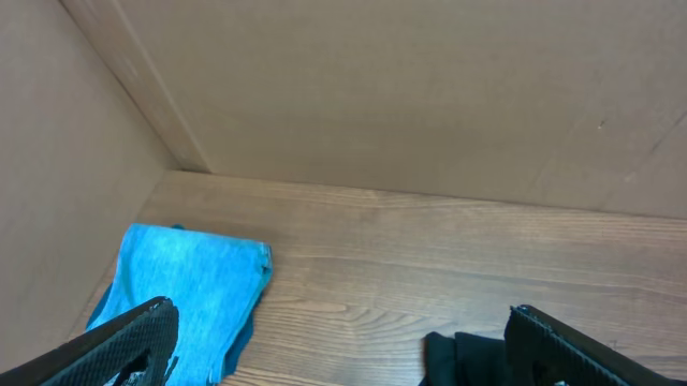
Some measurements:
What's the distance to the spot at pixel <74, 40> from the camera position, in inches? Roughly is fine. That's 21in.
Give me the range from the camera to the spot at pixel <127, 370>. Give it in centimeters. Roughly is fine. Maybe 8cm.
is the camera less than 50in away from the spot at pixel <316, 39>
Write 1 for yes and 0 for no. 1
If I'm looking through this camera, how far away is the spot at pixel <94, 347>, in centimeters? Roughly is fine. Maybe 7cm.
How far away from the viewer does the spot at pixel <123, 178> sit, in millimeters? About 692mm.
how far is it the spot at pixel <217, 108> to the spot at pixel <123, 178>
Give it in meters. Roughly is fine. Roughly 0.26m in a straight line.
